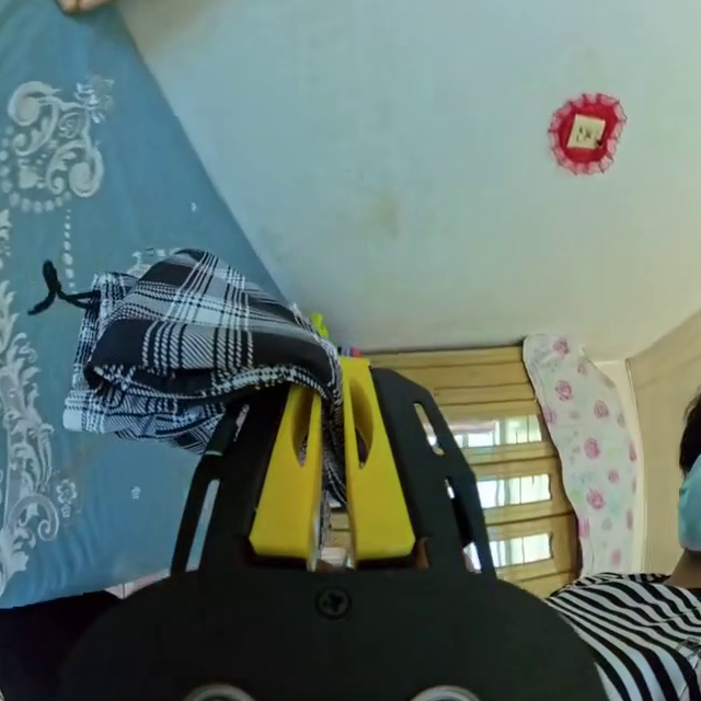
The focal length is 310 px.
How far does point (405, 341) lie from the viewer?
155.3cm

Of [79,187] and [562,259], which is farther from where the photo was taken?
[562,259]

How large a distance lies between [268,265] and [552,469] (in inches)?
65.53

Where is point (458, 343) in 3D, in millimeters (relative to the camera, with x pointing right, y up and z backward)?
(565, 42, -1569)

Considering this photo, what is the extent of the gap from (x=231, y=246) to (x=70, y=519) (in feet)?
2.422

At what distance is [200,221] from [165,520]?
0.650 m

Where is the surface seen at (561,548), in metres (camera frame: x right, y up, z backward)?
(1.146, -1.016, -1.209)

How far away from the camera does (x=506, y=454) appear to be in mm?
1441

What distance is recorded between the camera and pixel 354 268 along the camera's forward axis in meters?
1.057

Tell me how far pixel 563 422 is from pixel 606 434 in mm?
288

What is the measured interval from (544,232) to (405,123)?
58.1cm

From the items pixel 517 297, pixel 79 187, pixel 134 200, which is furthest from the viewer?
pixel 517 297

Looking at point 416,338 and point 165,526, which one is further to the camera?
point 416,338

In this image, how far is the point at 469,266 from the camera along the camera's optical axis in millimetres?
1038

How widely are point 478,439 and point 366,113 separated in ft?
4.877

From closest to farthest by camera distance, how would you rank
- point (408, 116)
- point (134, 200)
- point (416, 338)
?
point (134, 200) < point (408, 116) < point (416, 338)

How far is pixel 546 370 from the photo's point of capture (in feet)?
4.906

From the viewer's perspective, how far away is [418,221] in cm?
86.2

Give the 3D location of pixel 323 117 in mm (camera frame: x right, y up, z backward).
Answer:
(-51, 514, -573)

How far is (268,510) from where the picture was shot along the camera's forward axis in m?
0.066

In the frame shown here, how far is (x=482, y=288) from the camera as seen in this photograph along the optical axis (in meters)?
1.147

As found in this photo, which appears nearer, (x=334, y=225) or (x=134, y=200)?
(x=134, y=200)

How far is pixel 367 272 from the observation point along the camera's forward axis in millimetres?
1077
